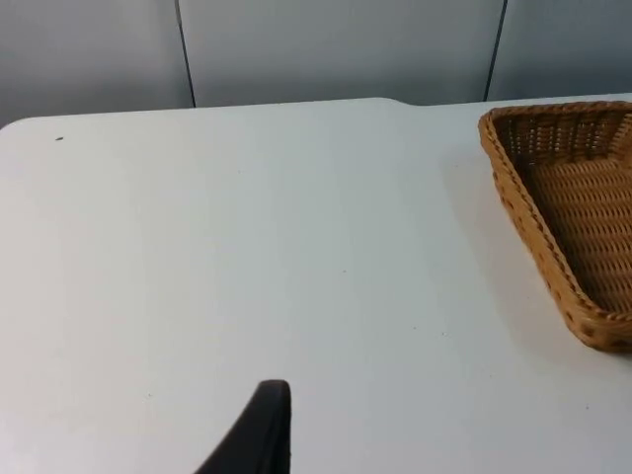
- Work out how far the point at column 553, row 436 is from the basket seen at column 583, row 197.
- Estimated: 28.4cm.
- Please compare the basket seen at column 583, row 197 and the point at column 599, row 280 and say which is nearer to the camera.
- The nearer one is the point at column 599, row 280.
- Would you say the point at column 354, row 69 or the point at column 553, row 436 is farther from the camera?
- That's the point at column 354, row 69.
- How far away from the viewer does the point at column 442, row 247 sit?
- I'd say 59.1cm.
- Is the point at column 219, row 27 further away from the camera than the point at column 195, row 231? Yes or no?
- yes
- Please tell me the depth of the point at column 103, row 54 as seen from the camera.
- 79.3cm from the camera.
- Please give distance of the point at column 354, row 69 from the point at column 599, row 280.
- Roughly 43.0cm.
